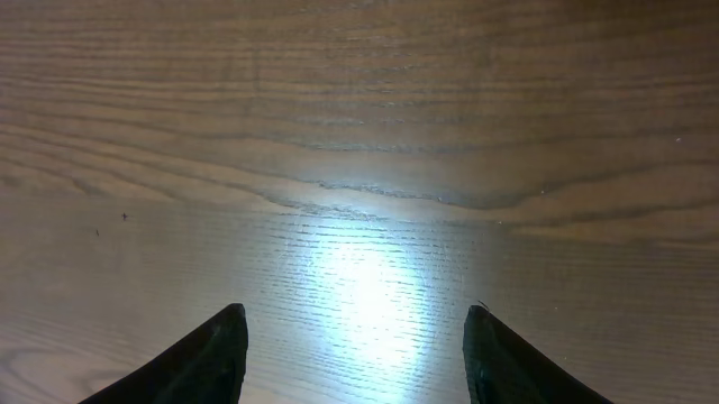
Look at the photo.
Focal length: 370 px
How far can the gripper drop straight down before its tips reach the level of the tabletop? 15.0 cm
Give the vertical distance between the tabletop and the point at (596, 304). 0.0 cm
